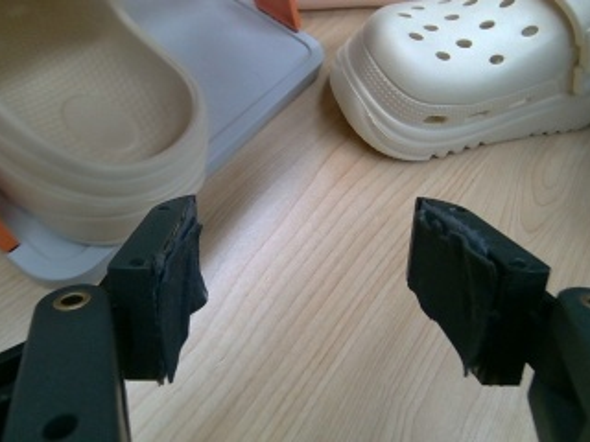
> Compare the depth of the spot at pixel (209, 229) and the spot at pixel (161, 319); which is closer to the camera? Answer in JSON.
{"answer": "spot at pixel (161, 319)"}
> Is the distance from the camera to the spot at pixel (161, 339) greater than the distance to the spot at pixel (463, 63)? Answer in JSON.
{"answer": false}
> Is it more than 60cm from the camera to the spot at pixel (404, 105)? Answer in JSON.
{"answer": false}
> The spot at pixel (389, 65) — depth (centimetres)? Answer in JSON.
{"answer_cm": 22.6}
